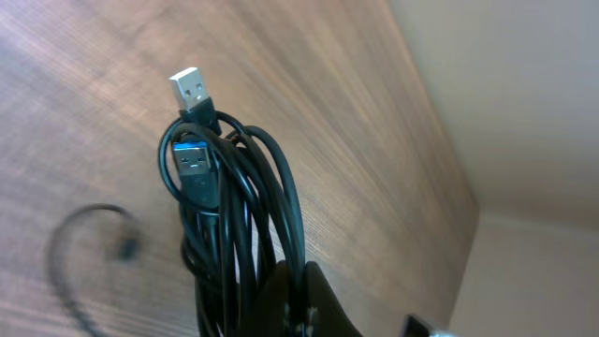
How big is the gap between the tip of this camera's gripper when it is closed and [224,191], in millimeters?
36

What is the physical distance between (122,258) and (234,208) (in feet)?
0.656

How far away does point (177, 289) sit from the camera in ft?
0.910

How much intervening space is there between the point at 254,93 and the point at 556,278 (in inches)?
34.01

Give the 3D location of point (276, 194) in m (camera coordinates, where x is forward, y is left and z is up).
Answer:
(0.095, 0.007, -0.008)

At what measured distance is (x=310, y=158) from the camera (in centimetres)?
38.3

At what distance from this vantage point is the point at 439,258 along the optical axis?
71.4 cm

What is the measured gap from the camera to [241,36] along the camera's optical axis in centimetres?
30.0

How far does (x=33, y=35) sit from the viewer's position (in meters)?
0.195

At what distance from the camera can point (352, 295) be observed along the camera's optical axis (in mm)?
474

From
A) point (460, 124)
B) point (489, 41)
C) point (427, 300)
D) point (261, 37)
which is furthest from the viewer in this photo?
point (427, 300)

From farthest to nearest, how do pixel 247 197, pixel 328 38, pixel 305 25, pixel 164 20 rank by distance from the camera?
1. pixel 328 38
2. pixel 305 25
3. pixel 164 20
4. pixel 247 197

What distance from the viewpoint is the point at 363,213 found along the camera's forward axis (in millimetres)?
476

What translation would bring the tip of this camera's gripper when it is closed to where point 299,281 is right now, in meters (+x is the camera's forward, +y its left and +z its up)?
(-0.014, -0.001, 0.004)

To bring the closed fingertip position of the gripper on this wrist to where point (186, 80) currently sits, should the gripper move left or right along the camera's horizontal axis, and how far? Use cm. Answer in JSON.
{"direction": "left", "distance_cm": 4.3}

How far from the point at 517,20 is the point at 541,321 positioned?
69.4cm

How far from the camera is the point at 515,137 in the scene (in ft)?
1.971

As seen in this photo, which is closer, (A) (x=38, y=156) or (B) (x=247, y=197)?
(B) (x=247, y=197)

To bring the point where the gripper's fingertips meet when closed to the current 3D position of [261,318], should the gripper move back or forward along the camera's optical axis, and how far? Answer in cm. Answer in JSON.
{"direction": "back", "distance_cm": 3.5}

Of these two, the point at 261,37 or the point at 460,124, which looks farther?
the point at 460,124

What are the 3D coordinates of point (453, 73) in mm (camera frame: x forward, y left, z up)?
(538, -273, 171)

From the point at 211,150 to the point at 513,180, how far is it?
0.816 m

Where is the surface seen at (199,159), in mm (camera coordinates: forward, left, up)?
(123, 41, 4)

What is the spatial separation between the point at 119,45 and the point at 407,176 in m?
0.490

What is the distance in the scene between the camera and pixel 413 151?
0.573 meters

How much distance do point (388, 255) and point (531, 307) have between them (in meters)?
0.485

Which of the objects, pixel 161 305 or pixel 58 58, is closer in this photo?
pixel 58 58
